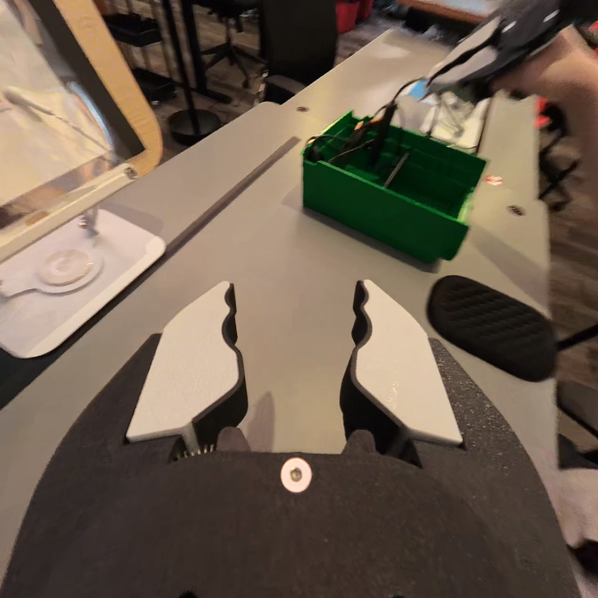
What's the distance to the green bin near (382, 207) from the camera position? (Unit: cm) Digits only.

39.9

Estimate how far from the lens the grey table near (265, 246) is. (Unit: cm) Digits only.

42.7

Find the distance between point (19, 415) and the camera. (Unit: cm) Digits only.

26.6

For this image, determine the depth of point (328, 90). (Unit: cm) Digits only.

86.4

